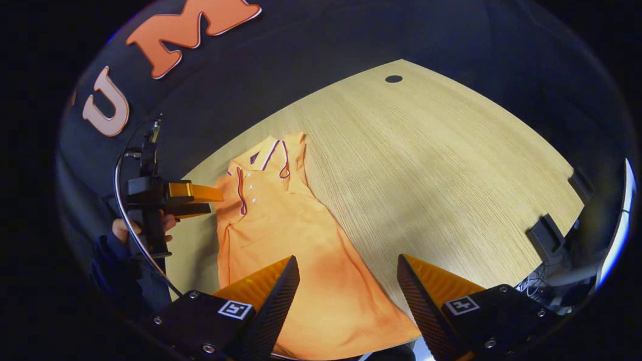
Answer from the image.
The shirt at <292, 247> lies at a distance from point <310, 283> of about 3.1 inches.
The distance from point <325, 110> to point <295, 163> is 8.9 inches.
Depth-wise, of point <445, 59> and the shirt at <292, 247>, the nearer is the shirt at <292, 247>.
